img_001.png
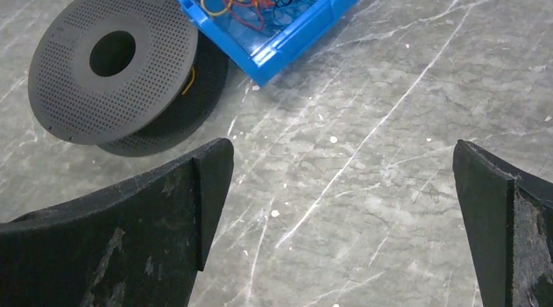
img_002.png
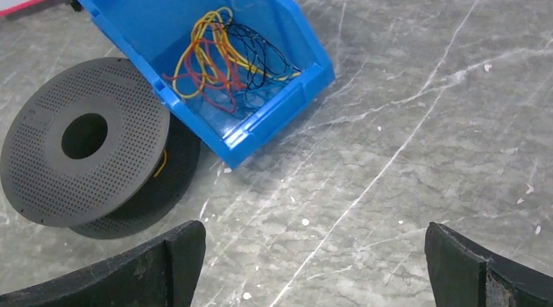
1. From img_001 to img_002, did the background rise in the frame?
No.
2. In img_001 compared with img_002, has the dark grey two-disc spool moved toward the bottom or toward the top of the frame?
Toward the top.
